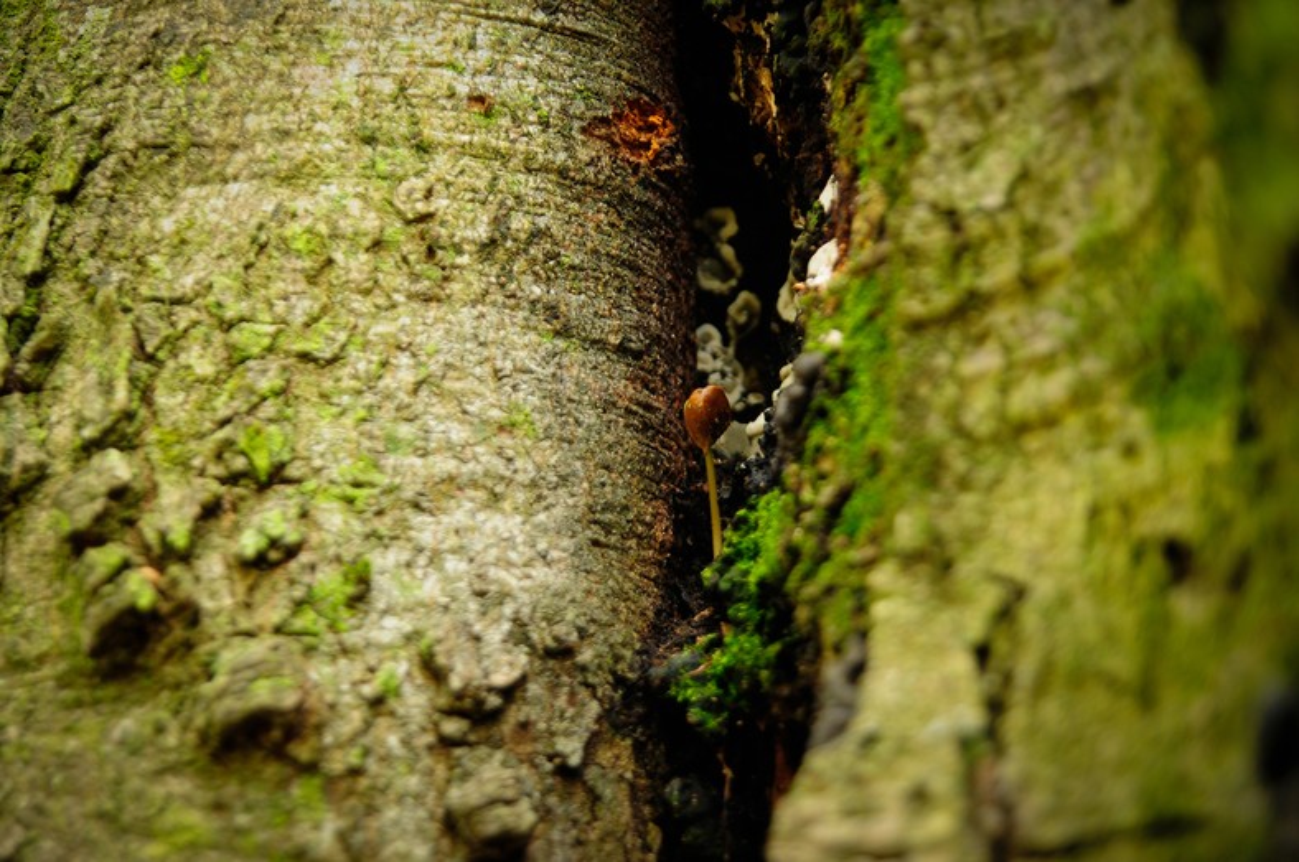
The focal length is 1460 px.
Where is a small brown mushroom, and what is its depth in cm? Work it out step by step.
Position in the image: (704, 435)
Opposite edges: (706, 386), (716, 557)
Apparent size = sqrt((716 - 706)^2 + (557 - 386)^2) = 171 px
Physical size: about 3.9 cm
Distance = focal length * physical size / apparent size = 1460 * 3.9 / 171 = 33.3 cm
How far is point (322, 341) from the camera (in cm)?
29.7
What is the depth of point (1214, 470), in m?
0.23
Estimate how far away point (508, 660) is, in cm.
28.0
